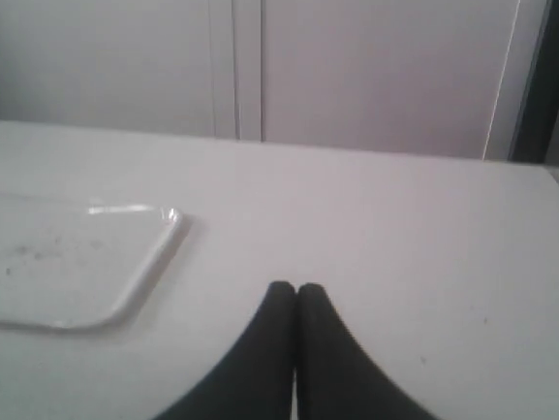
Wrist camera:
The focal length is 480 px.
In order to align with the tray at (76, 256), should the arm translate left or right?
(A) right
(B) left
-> (B)
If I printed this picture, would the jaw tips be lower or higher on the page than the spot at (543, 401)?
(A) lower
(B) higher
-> (B)
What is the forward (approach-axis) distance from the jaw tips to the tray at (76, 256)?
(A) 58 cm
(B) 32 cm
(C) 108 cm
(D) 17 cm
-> (B)
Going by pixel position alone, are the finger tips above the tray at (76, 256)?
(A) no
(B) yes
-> (A)
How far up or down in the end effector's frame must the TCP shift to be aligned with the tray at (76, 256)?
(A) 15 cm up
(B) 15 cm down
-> (B)
